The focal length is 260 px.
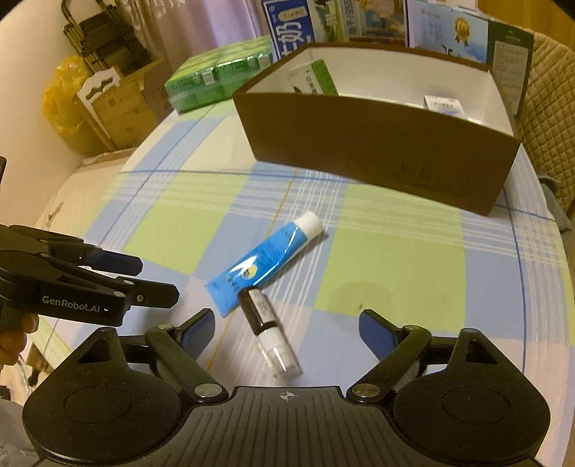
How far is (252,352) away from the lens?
0.237 m

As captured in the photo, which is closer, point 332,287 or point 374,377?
point 374,377

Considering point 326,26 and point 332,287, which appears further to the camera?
point 326,26

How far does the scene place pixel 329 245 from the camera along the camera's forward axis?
29.0 centimetres

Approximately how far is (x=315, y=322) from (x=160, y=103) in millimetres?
1312

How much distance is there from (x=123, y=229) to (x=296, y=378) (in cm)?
35.8

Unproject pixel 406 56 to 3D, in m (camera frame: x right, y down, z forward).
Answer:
(0.207, -0.329, 0.339)

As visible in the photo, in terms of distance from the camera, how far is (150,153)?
0.512 m

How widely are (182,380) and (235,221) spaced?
29.0 centimetres

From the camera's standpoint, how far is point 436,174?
0.851 ft

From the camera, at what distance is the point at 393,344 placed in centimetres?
9.4

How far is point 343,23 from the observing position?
0.370 meters

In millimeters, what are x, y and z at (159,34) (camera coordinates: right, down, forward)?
(-874, -1482, 1258)

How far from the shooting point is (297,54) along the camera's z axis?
0.392 m

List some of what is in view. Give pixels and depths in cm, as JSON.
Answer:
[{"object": "large blue milk carton case", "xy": [291, 27], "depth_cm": 40.7}, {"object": "blue-and-white carton", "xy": [443, 104], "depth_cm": 33.4}, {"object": "green-and-white carton", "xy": [316, 81], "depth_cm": 31.7}]

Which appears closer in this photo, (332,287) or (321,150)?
(332,287)

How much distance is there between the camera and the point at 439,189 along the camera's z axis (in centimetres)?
27.4

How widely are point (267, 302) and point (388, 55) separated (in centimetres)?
44.7
